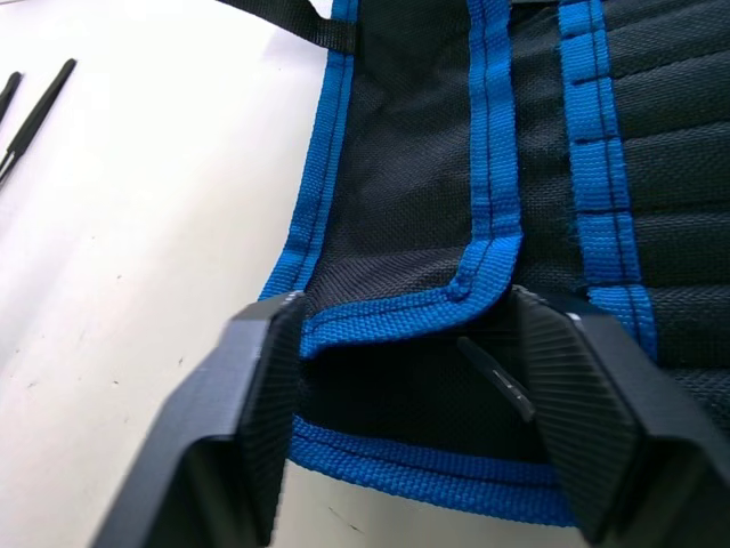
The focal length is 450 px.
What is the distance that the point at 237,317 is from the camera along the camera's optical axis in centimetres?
7.7

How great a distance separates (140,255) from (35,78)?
0.229 metres

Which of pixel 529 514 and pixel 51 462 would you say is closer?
pixel 529 514

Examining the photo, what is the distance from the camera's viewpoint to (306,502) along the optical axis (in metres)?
0.109

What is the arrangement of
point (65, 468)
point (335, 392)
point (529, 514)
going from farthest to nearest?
point (65, 468)
point (335, 392)
point (529, 514)

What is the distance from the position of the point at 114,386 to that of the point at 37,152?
18.6cm

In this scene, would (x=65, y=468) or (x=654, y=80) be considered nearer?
(x=654, y=80)

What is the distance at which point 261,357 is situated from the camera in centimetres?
6.6

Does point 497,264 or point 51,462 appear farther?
point 51,462

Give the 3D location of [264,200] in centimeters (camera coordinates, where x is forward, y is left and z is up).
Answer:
(16.6, 3.7, 2.6)

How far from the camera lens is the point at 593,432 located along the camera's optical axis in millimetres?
63

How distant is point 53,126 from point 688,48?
0.313 metres

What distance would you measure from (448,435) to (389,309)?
0.029 meters

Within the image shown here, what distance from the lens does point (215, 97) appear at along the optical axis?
0.683 ft

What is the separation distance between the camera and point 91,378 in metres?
0.163

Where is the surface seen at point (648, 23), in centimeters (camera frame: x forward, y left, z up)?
(11.1, -7.2, 6.2)

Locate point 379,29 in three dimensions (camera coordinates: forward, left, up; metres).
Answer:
(0.163, -0.006, 0.088)

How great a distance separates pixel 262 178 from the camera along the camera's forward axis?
0.561ft

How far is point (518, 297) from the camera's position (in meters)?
0.089

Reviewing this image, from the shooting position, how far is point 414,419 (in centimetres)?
9.4

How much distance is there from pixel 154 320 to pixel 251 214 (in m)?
0.052

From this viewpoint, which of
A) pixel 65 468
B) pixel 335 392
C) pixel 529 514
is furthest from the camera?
pixel 65 468

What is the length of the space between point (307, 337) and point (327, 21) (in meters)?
0.130
